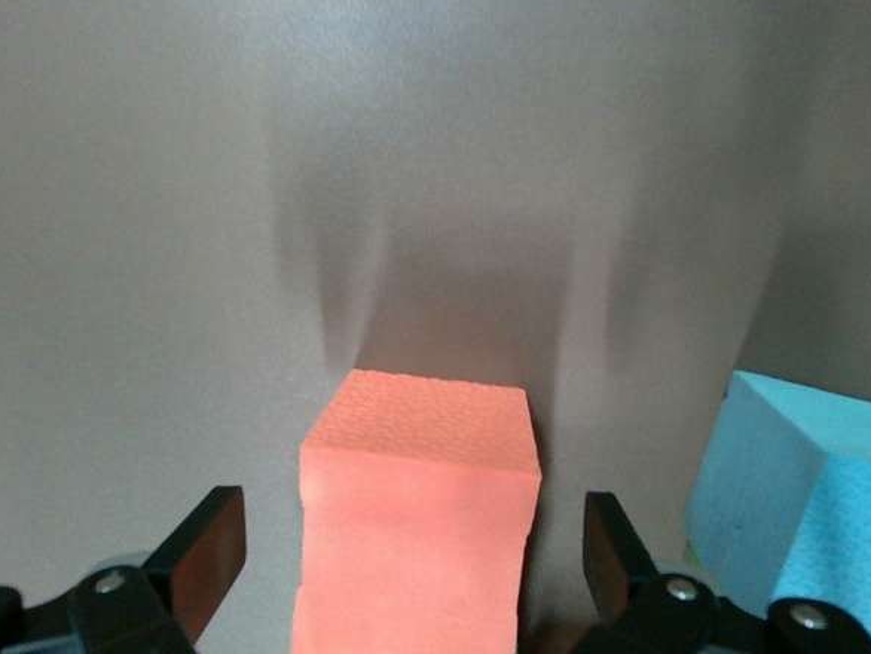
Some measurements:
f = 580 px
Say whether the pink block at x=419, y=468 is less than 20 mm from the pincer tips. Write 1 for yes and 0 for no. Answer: 0
